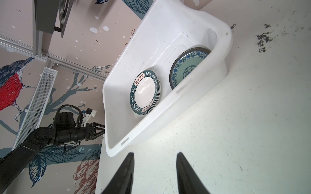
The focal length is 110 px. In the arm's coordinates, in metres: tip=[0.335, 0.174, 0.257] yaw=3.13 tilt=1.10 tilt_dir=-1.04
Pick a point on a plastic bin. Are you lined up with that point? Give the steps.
Plastic bin: at (168, 33)
Going straight down, the gripper lands at: (228, 149)
Offset right in the image ≈ -0.098 m
Offset up in the image ≈ 0.382 m
Image right, in the arm's axes = (cos(yaw), sin(yaw)) = (cos(3.13), sin(3.13)) = (-1.000, 0.012)
Image up, in the arm's axes = (-sin(yaw), cos(yaw)) = (-0.012, -1.000)
Move = offset right · image right + offset up · image up = -0.098 · (-1.000, 0.012) + 0.382 · (-0.012, -1.000) = (0.093, -0.383) m
New position = tip + move = (0.335, 0.174) + (0.093, -0.383) = (0.428, -0.209) m
Length of the move = √(0.093² + (-0.383)²) = 0.394 m
Lined up (within 0.02 m)? 0.394 ≥ 0.02, so no
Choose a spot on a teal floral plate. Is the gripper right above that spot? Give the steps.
Teal floral plate: at (187, 67)
Going straight down, the gripper lands at: (228, 149)
Offset right in the image ≈ -0.061 m
Offset up in the image ≈ 0.233 m
Image right, in the arm's axes = (cos(yaw), sin(yaw)) = (cos(3.13), sin(3.13)) = (-1.000, 0.012)
Image up, in the arm's axes = (-sin(yaw), cos(yaw)) = (-0.012, -1.000)
Move = offset right · image right + offset up · image up = -0.061 · (-1.000, 0.012) + 0.233 · (-0.012, -1.000) = (0.058, -0.234) m
New position = tip + move = (0.335, 0.174) + (0.058, -0.234) = (0.393, -0.060) m
Length of the move = √(0.058² + (-0.234)²) = 0.241 m
Lined up (within 0.02 m)? 0.241 ≥ 0.02, so no
